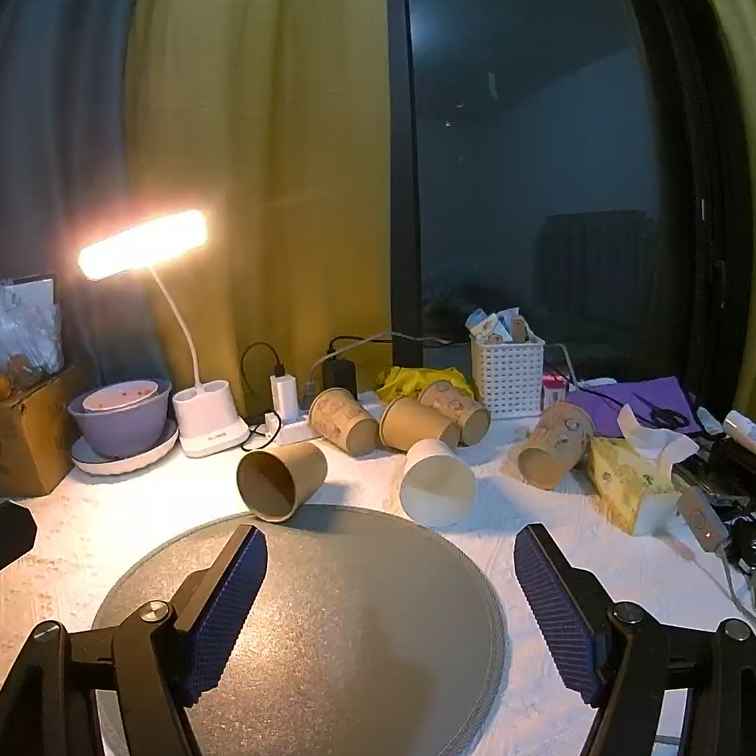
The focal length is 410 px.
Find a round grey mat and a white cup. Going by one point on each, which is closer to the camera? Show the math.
Round grey mat: pixel (330, 637), depth ~ 25.7 cm
White cup: pixel (436, 483), depth ~ 38.6 cm
Comparison: 25.7 < 38.6
Closer: round grey mat
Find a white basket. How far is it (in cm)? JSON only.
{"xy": [507, 377], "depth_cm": 57.9}
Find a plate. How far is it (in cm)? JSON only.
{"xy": [120, 465], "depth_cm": 45.4}
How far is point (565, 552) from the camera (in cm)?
32.8
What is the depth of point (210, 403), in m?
0.540
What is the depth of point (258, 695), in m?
0.207
